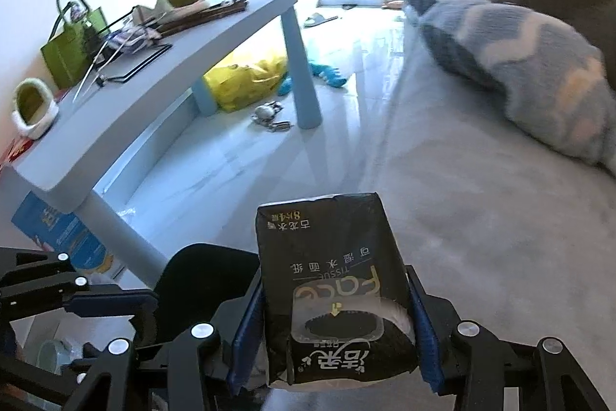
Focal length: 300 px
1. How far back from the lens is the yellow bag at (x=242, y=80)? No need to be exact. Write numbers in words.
one hundred one centimetres
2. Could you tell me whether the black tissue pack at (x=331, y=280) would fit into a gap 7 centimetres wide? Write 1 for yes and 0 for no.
1
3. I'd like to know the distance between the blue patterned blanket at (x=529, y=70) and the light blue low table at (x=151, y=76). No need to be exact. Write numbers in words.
forty-eight centimetres
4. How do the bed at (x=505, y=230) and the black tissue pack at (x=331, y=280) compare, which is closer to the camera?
the black tissue pack
